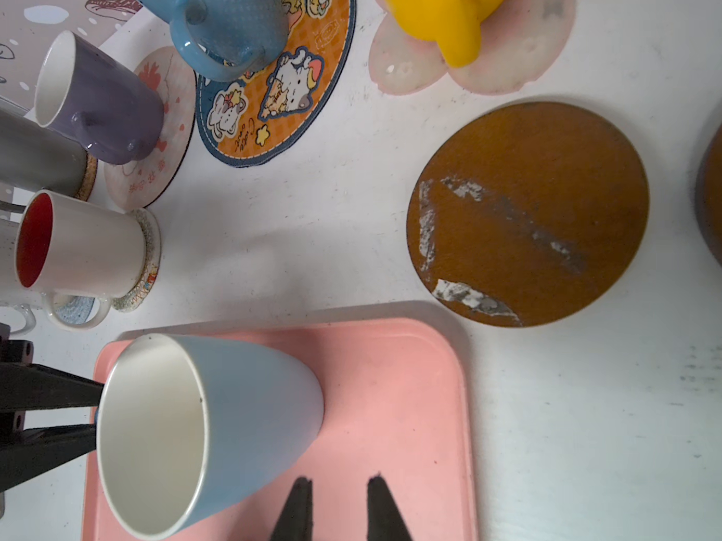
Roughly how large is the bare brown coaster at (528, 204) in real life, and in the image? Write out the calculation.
True size ≈ 10.7 cm
Edge pixels: (451, 137), (604, 291)
Size in the image = √((604 − 451)² + (291 − 137)²) = 217 px
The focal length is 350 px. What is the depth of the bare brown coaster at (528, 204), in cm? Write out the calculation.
Distance from the camera = focal length × true size / size in the image = 350 × 10.7 / 217 = 17.3 cm
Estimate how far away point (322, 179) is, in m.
0.260
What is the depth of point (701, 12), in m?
0.156
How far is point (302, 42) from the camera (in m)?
0.284
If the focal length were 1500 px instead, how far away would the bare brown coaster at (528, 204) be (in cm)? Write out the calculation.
Distance from the camera = focal length × true size / size in the image = 1500 × 10.7 / 217 = 74.0 cm
